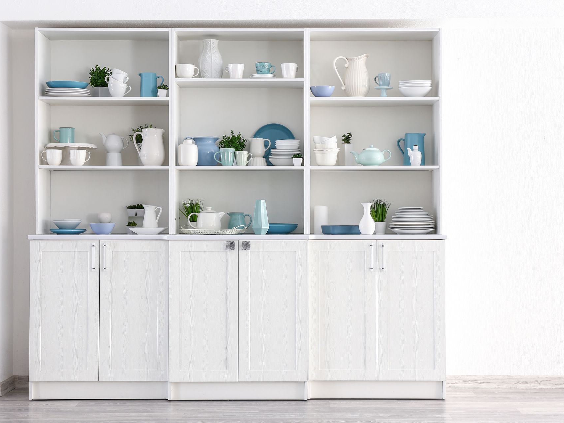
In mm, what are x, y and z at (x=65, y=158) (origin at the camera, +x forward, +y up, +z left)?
(3392, 356, 1445)

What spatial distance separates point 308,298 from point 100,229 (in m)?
1.37

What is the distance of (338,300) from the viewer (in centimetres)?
312

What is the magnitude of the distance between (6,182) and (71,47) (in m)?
1.02

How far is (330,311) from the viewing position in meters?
3.12

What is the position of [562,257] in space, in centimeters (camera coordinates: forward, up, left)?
(345, -32, -193)

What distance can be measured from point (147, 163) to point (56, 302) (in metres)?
1.03

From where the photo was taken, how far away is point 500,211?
3479 millimetres

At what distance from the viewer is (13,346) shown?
3.48 m

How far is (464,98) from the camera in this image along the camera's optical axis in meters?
3.48

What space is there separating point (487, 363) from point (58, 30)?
11.8ft

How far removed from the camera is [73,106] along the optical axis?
349cm

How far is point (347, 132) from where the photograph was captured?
11.6ft

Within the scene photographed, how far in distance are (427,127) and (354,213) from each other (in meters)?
0.78

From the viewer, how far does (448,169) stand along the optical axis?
3491 mm

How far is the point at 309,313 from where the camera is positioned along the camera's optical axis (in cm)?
312

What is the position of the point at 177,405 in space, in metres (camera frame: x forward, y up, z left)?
(3.04, -1.17, 0.63)

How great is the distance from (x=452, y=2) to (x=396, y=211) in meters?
1.37
